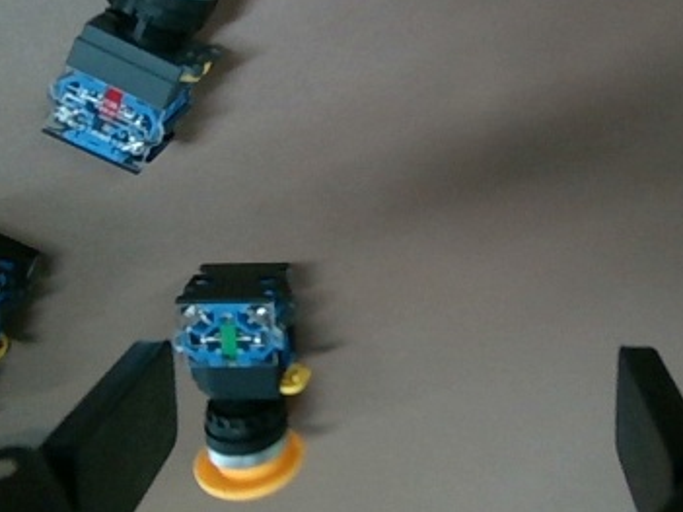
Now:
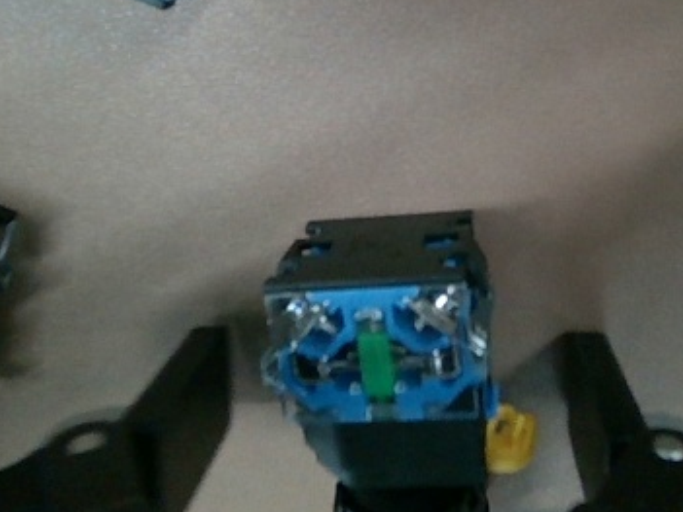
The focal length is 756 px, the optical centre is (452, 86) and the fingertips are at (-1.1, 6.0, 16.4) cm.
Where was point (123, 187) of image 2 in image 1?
[102, 241]
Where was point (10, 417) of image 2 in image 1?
[25, 364]
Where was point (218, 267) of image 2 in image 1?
[152, 285]
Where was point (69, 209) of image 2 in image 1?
[70, 250]
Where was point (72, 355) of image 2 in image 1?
[64, 330]
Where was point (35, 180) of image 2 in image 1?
[52, 234]
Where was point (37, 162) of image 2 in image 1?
[55, 224]
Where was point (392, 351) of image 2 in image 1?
[236, 333]
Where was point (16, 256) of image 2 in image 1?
[36, 275]
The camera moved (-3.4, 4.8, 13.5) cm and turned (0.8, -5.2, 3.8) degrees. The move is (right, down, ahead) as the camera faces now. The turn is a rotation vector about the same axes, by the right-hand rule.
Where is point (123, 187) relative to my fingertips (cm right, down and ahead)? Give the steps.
In image 1: (102, 241)
Lens distortion: small
Without the rotation = (102, 241) rotated by (-0.8, 5.2, -3.8) degrees = (192, 266)
Shift in y = 266 − 187 = 79 px
Pixels from centre = 266 − 86 = 180 px
Depth = (focal length × move down − pixels from centre × move ahead) ÷ shift = (756 × 4.8 − 180 × 13.5) ÷ 79 = (3628.8 − 2430) ÷ 79 = 1198.8 ÷ 79 = 15.2 cm
Right of the camera = (x − centre x) × depth ÷ focal length = (123 − 452) × 15.2 ÷ 756 = -6.6 cm
Down from the camera = (y − centre y) × depth ÷ focal length = (187 − 86) × 15.2 ÷ 756 = 2.0 cm
From the fingertips = (right, down, depth) − fingertips = (-6.6, 2.0, 15.2) − (-1.1, 6.0, 16.4) = (-5.5, -4.0, -1.2) cm
If I closed now, would that point be between the fingertips? no
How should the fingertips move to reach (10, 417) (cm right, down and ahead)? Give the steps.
In image 1: (25, 364)
Lens distortion: small
Without the rotation = (25, 364) rotated by (-0.8, 5.2, -3.8) degrees = (128, 388)
Shift in x = 128 − 10 = 118 px
Pixels from centre = 128 − 452 = -324 px
Depth = (focal length × move right − pixels from centre × move ahead) ÷ shift = (756 × (-3.4) − (-324) × 13.5) ÷ 118 = (-2570.4 − (-4374)) ÷ 118 = 1803.6 ÷ 118 = 15.3 cm
Right of the camera ≈ -9.1 cm
Down from the camera ≈ 6.8 cm
From the fingertips = (right, down, depth) − fingertips = (-9.1, 6.8, 15.3) − (-1.1, 6.0, 16.4) = (-8.0, 0.8, -1.1) cm
If I closed now, would that point be between the fingertips? no
